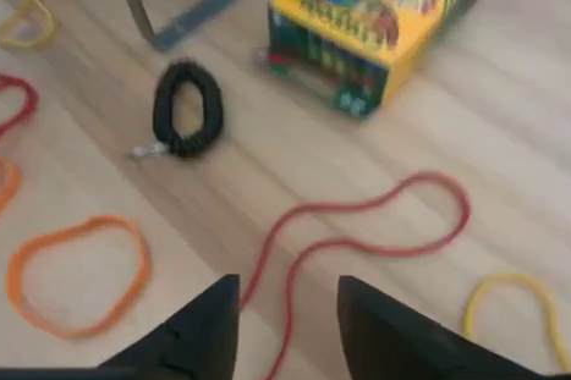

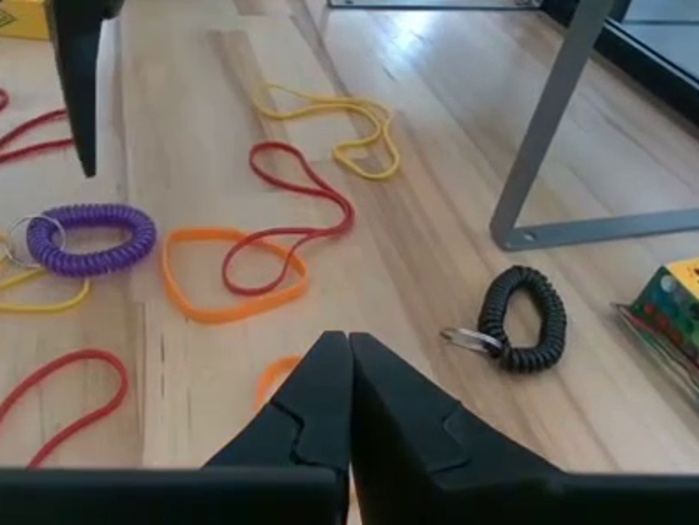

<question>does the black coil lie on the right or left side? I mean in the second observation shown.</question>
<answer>right</answer>
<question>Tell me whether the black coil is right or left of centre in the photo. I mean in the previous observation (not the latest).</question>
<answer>left</answer>
